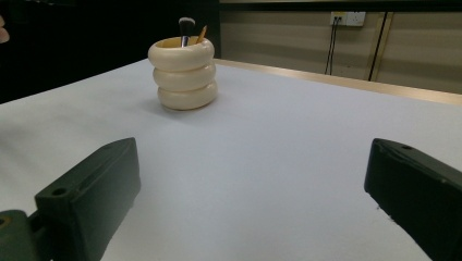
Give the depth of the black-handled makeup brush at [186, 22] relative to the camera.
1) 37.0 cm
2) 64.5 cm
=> 1
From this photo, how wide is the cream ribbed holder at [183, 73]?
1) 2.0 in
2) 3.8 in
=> 2
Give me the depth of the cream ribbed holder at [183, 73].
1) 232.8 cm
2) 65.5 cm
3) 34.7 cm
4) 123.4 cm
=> 3
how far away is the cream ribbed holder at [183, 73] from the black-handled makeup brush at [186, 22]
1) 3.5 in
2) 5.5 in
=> 1
